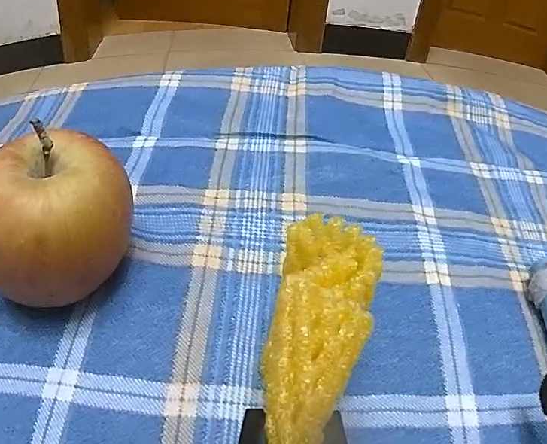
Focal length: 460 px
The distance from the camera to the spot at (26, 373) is 6.0 in.
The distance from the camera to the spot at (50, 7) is 56.6 in.
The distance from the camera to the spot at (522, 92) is 68.8 in.
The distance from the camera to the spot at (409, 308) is 7.3 in.
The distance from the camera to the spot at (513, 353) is 6.7 in.
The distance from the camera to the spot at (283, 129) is 10.7 in.
